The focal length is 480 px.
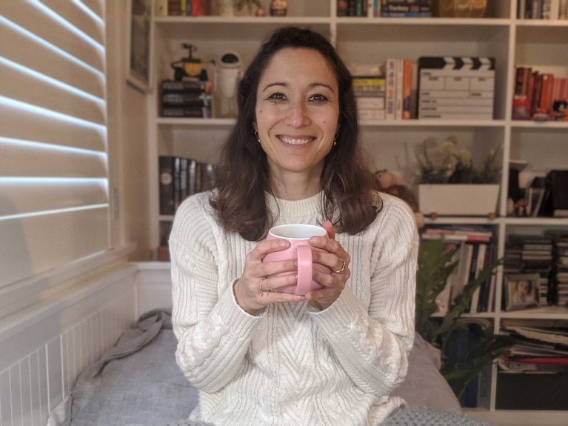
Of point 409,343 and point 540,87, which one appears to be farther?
point 540,87

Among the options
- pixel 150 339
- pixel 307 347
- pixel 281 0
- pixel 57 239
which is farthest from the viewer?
pixel 281 0

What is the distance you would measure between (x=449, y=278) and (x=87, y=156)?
1700 mm

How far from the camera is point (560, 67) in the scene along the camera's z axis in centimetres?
245

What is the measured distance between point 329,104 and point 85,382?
0.96 metres

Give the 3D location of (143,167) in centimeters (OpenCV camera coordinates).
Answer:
(-63, -21, 214)

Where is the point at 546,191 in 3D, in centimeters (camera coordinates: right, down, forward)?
(128, -10, 231)

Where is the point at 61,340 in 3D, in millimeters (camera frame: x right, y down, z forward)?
(-557, 318, 1195)

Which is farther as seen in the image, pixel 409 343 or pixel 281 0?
pixel 281 0

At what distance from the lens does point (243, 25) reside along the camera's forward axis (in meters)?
2.22

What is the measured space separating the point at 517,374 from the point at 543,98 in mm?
1369

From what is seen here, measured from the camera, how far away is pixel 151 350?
4.98 ft

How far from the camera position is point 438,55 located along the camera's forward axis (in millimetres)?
2449

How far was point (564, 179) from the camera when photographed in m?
2.25

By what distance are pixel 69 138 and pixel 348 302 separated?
0.91 m

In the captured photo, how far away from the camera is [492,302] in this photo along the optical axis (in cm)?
231

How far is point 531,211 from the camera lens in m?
2.32

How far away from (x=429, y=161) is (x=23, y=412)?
2.04 meters

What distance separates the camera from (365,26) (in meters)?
2.20

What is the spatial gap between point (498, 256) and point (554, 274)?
352mm

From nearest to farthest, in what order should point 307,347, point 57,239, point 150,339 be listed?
point 307,347 → point 57,239 → point 150,339

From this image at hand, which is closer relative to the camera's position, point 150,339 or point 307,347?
point 307,347

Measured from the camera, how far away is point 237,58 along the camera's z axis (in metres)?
2.20
